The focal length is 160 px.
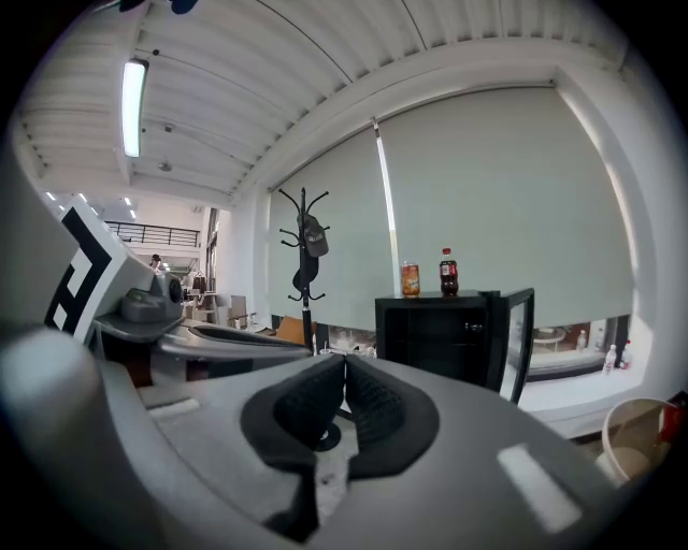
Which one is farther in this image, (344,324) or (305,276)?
(344,324)

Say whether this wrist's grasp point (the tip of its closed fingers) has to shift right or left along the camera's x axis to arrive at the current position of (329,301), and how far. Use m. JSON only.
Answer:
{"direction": "left", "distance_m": 0.134}

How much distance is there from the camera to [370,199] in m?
1.223

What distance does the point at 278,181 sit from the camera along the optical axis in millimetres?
2001

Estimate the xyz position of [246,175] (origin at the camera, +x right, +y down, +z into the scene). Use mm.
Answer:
(-1559, -1561, 2114)

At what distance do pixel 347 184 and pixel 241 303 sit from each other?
2.225 m

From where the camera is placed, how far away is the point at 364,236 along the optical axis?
1.250 metres

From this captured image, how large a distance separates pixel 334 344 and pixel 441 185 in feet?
5.654

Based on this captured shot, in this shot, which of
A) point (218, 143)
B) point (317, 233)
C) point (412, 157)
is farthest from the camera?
point (218, 143)

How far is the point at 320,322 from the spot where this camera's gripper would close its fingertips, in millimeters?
1491

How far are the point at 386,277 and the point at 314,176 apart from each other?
1333 mm

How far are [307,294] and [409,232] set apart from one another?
78.7 cm

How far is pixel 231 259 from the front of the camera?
2.518 metres

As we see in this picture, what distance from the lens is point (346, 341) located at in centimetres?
158.1

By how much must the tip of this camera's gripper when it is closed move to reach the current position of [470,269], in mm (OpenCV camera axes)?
(759, -82, 728)

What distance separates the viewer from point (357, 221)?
4.232ft

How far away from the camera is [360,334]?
1.489 metres

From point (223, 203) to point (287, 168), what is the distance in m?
1.650

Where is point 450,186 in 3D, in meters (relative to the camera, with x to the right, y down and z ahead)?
(0.694, -0.575, 0.879)

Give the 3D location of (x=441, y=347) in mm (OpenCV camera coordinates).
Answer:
(478, 367, 698)

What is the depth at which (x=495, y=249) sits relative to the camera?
0.747 meters

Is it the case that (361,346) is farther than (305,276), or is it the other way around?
(361,346)

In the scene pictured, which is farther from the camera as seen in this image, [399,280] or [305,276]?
[399,280]

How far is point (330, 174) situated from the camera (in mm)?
1469

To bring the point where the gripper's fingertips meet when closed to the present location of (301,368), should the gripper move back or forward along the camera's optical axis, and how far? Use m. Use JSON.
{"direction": "back", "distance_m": 0.024}

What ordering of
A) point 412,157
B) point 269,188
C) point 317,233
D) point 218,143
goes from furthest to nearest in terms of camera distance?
point 269,188
point 218,143
point 412,157
point 317,233

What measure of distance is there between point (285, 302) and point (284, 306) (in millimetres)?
61
